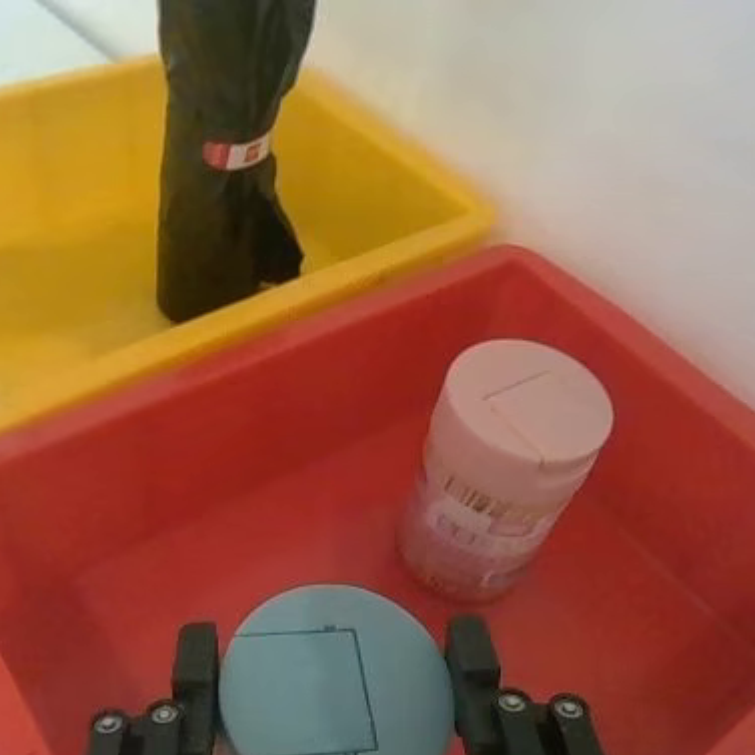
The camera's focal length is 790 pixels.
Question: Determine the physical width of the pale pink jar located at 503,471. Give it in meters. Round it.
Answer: 0.05 meters

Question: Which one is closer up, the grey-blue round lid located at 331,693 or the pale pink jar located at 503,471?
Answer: The grey-blue round lid

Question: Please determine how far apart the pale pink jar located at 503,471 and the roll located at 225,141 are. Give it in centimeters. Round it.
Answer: 15 centimeters

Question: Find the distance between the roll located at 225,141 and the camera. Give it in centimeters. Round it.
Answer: 27 centimeters

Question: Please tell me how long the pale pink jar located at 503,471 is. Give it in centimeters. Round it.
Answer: 9 centimeters

